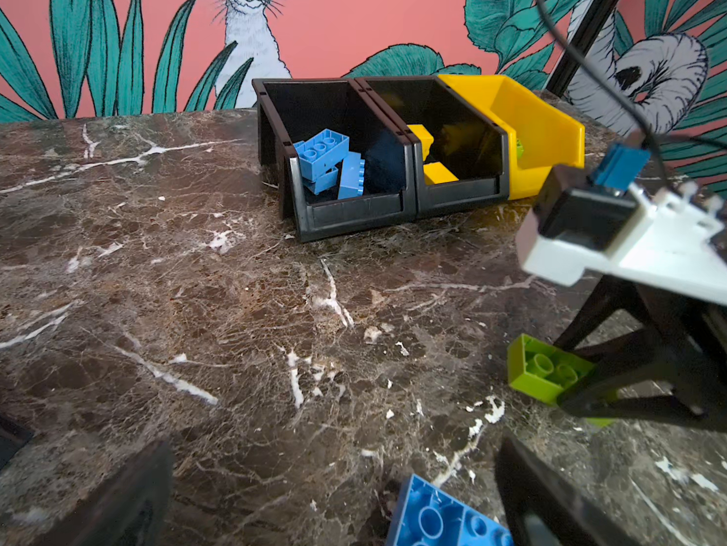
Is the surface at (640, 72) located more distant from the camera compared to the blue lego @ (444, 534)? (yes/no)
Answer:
Yes.
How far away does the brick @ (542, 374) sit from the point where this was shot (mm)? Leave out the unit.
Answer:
236
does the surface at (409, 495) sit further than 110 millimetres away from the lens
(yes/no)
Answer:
Yes.
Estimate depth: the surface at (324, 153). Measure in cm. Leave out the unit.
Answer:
33.8
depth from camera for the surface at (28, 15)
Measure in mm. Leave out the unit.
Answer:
317
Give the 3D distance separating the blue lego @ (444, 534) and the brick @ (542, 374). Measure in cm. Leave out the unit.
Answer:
11.4
